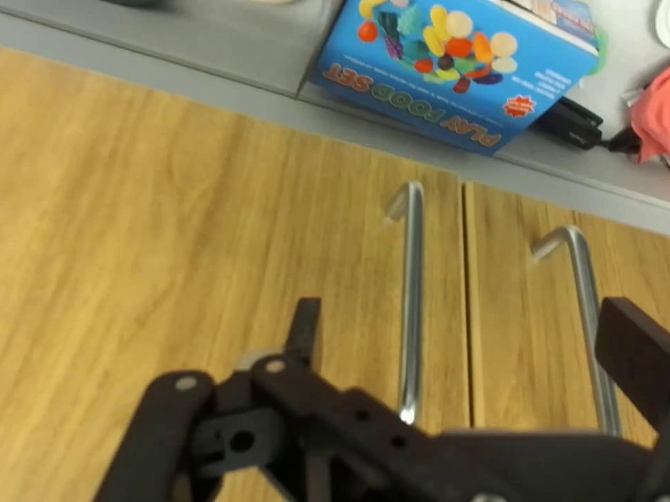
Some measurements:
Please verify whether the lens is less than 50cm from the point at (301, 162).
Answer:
yes
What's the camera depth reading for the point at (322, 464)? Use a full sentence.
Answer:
From the look of it, the point at (322, 464) is 9.6cm from the camera.
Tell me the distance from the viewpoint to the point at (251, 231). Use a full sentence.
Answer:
Seen from the camera, the point at (251, 231) lies at a depth of 21.1cm.
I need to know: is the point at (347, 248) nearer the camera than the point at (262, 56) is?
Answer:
yes
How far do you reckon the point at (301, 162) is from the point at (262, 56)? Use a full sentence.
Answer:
Going straight from the point at (301, 162) to the point at (262, 56) covers 58.8cm.
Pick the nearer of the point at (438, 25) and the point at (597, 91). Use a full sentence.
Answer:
Of the point at (438, 25) and the point at (597, 91), nearest the camera position is the point at (438, 25).
